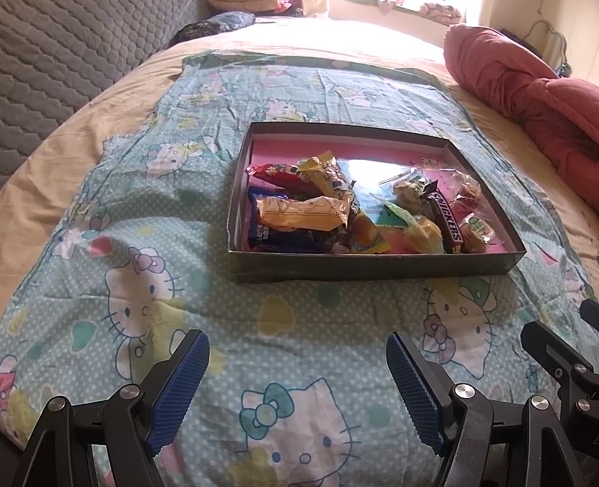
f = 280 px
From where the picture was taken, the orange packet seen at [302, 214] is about nine inches away.
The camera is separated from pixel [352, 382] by seven inches.
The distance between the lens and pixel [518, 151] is nineteen inches.
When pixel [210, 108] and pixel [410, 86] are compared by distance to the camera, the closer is pixel [210, 108].
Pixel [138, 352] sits seven inches from the camera.
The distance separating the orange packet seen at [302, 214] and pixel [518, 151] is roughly twenty-four inches.
